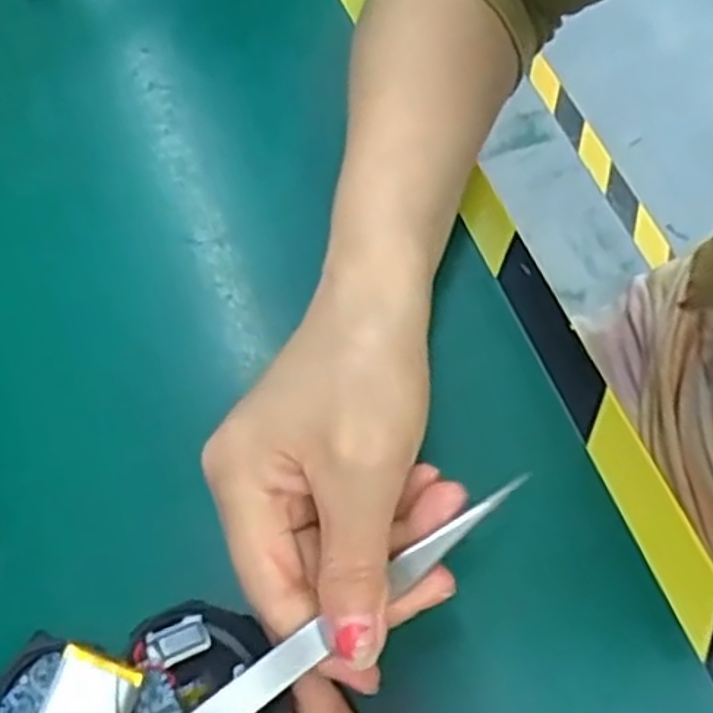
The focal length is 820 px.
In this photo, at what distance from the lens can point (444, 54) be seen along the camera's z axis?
317mm

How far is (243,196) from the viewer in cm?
36.9

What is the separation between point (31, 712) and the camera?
0.899 feet

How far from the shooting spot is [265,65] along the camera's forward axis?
0.421 meters

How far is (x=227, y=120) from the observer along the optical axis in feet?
1.289

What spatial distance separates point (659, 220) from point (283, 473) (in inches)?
42.86

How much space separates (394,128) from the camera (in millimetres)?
298

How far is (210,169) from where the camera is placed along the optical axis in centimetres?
37.4

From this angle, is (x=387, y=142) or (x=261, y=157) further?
(x=261, y=157)

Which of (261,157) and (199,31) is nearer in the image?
(261,157)

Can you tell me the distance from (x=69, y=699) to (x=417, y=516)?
0.115 metres

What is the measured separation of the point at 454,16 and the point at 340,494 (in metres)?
0.199

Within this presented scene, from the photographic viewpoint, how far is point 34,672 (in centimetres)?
27.8

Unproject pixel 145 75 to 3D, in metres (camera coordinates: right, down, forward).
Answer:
(-0.106, -0.142, 0.398)

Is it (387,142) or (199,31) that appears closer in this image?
(387,142)

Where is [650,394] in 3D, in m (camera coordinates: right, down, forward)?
(0.161, 0.020, 0.484)

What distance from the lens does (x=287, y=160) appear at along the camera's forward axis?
0.384 metres

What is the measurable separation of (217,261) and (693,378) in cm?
26.0

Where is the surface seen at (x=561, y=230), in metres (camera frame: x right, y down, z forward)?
(0.283, -0.179, 1.200)

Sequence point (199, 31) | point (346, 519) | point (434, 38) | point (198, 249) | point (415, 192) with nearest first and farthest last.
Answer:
point (346, 519) < point (415, 192) < point (434, 38) < point (198, 249) < point (199, 31)

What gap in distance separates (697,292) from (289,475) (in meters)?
0.278

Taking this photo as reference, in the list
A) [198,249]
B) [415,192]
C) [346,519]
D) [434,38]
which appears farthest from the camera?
[198,249]

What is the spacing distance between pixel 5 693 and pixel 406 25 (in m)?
0.287
